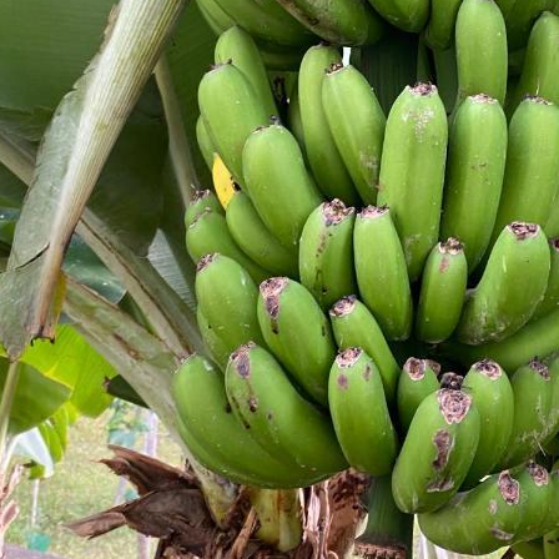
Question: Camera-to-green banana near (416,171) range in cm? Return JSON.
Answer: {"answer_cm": 99.8}

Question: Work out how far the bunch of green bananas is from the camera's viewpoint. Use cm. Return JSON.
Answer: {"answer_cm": 100.4}

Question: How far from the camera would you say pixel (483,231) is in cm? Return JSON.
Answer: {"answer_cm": 102.1}

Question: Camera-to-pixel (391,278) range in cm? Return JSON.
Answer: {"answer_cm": 98.2}

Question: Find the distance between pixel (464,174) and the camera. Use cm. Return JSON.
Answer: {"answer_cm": 101.7}

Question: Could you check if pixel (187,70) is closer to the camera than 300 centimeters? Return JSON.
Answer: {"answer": true}

